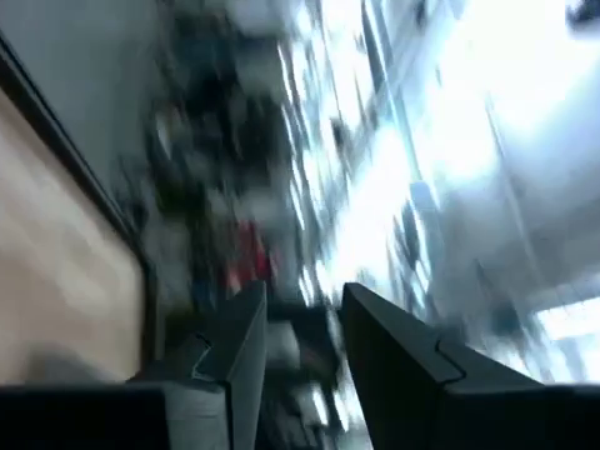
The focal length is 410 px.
[request] Check: point 173,28 nearer than 500 cm to camera? (yes/no)
[reply] yes
[request] From this vantage point, how far off is point 384,143? Roughly is fine. Use a full sentence.
[reply] The distance from the camera to point 384,143 is 325 cm.
[request] What's the depth of point 136,140 in this frame? Roughly is fine. Use a full sentence.
[reply] Point 136,140 sits 280 cm from the camera.
[request] Say which is more distant from the camera: point 334,125 or point 566,86. Use a full sentence.
[reply] Comparing point 566,86 and point 334,125, the more distant object is point 334,125.
[request] I'm wondering how far point 33,284 is from point 566,86. Roughly is fine. Use a full sentence.
[reply] Taking depth into account, point 566,86 and point 33,284 are 275 cm apart.
[request] How far does point 33,284 lie from the point of view of this shot? Roughly is fine. Use a full sentence.
[reply] Looking through the camera, point 33,284 is about 32 cm away.
[request] How much is the distance from point 334,125 to point 384,143? Roughly is fine. Use a full sentence.
[reply] The real-world distance between point 334,125 and point 384,143 is approximately 42 cm.
